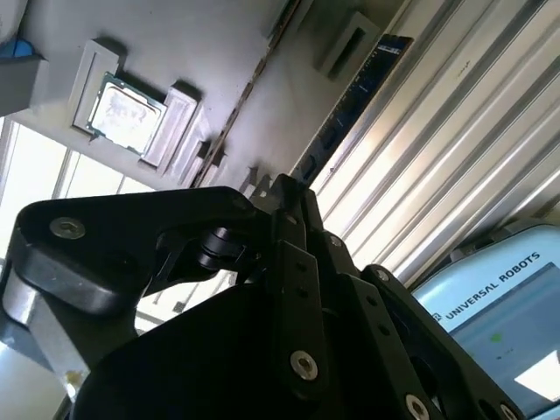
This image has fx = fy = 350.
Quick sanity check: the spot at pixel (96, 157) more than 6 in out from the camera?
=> yes
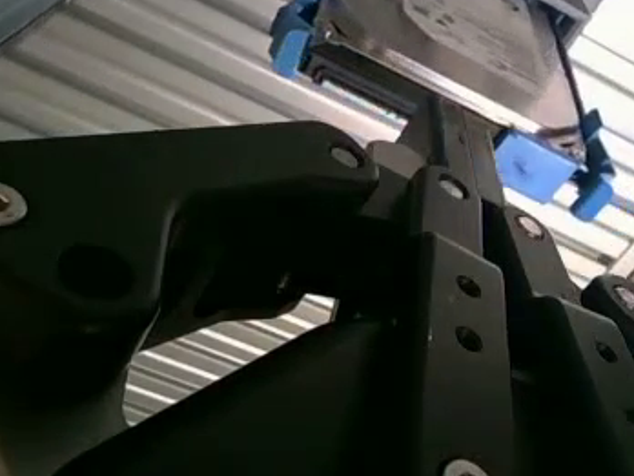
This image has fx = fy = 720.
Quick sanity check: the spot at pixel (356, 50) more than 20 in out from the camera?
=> no
